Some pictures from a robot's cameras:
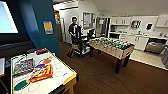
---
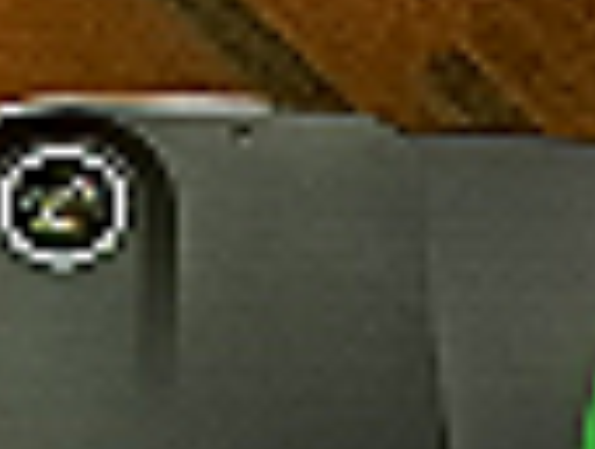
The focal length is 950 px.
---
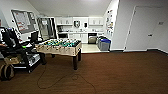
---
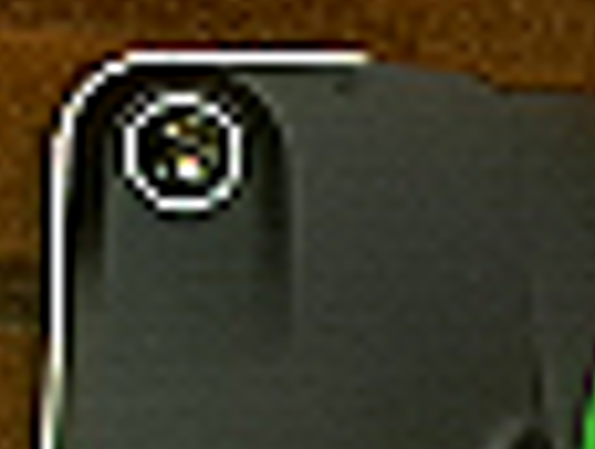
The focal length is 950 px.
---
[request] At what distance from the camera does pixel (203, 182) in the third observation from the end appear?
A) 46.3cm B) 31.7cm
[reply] A
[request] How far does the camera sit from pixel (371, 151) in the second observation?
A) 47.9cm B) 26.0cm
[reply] A
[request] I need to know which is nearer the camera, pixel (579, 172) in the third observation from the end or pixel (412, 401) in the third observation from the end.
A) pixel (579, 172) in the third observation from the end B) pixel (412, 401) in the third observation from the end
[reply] B
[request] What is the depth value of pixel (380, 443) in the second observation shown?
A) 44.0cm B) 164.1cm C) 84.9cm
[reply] A
